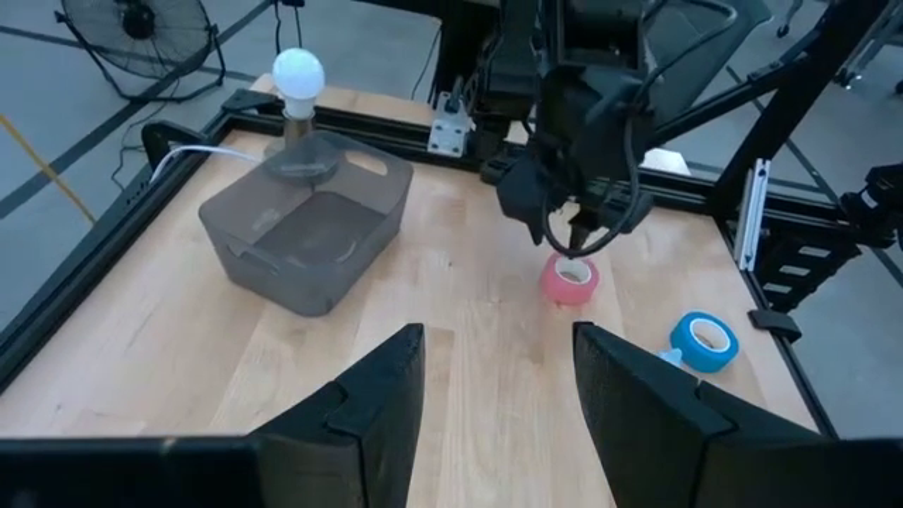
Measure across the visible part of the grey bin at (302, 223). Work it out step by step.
Real size ≈ 20.8 cm
Edges: (243, 286), (363, 144)
Apparent size = √((363 - 243)² + (286 - 144)²) = 186 px
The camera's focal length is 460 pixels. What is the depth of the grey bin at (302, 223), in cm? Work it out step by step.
Distance from the camera = focal length · real size / apparent size = 460 · 20.8 / 186 = 51.4 cm
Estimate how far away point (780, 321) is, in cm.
53.7
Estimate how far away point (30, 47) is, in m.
2.31
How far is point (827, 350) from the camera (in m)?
1.73
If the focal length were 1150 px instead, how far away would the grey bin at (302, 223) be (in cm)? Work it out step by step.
Distance from the camera = focal length · real size / apparent size = 1150 · 20.8 / 186 = 128.6 cm
